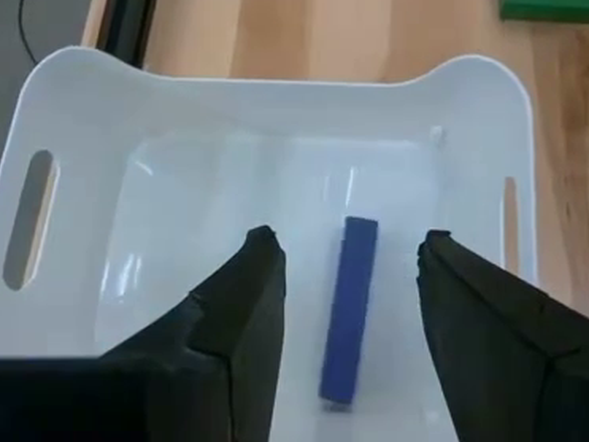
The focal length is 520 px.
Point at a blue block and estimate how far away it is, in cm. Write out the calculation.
Position in the image: (342, 355)
Opposite edges: (335, 402), (362, 218)
Apparent span = √((362 − 335)² + (402 − 218)²) = 186 px
True span ≈ 7.9 cm
Depth = focal length × true span ÷ apparent span = 520 × 7.9 ÷ 186 = 22.1 cm
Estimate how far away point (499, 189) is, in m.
0.201
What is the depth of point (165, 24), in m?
0.303
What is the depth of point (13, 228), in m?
0.203
